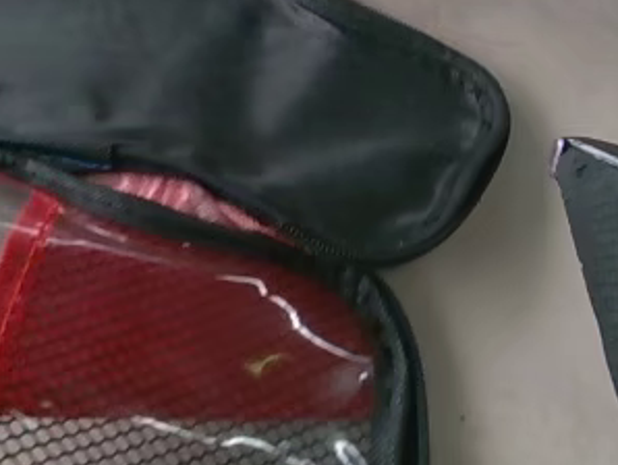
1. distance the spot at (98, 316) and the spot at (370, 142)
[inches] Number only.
4.3
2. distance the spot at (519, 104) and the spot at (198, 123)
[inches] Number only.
4.6
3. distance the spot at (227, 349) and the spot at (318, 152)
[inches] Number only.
3.1
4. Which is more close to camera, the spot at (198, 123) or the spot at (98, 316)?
spot at (98, 316)
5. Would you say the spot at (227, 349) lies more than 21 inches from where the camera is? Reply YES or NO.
NO.
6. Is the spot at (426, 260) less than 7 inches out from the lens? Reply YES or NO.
NO.
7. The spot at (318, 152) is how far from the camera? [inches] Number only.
10.9
